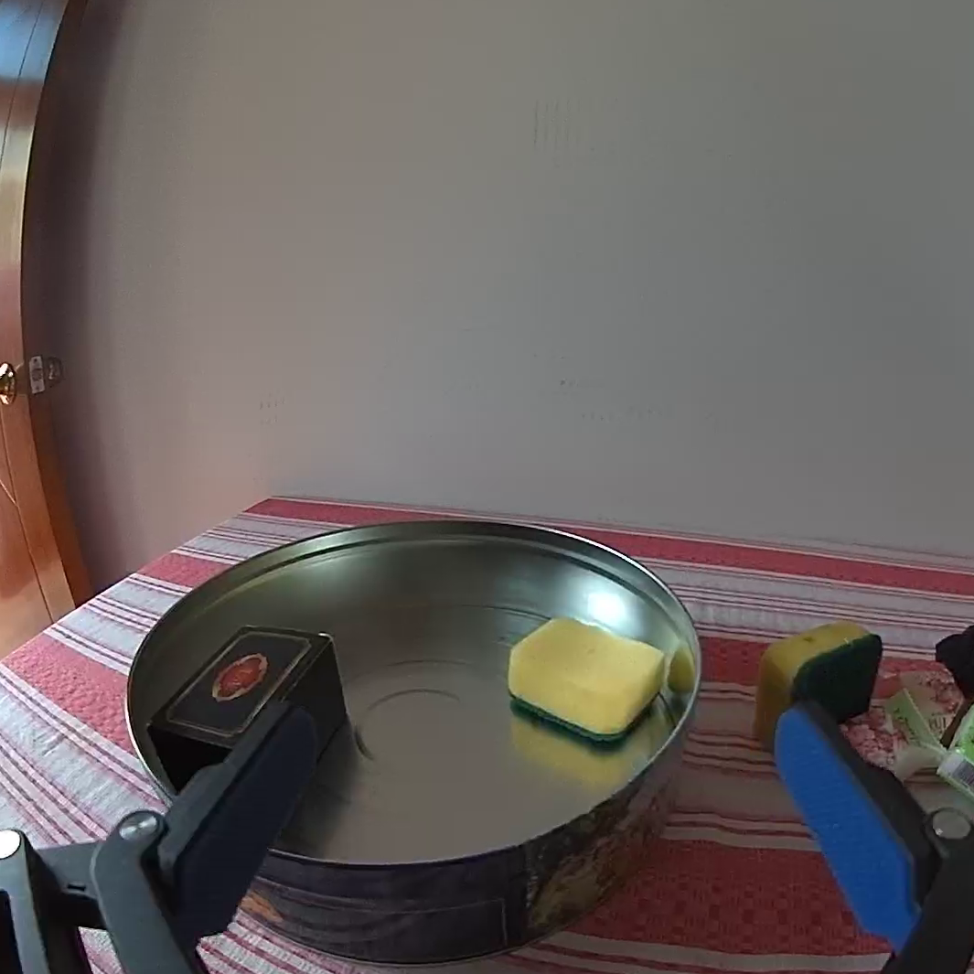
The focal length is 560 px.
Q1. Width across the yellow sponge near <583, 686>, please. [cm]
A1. Around 7 centimetres.

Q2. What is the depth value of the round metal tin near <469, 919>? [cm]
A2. Around 14 centimetres.

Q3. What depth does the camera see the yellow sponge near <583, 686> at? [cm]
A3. Around 24 centimetres.

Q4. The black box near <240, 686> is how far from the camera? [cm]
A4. Around 20 centimetres.

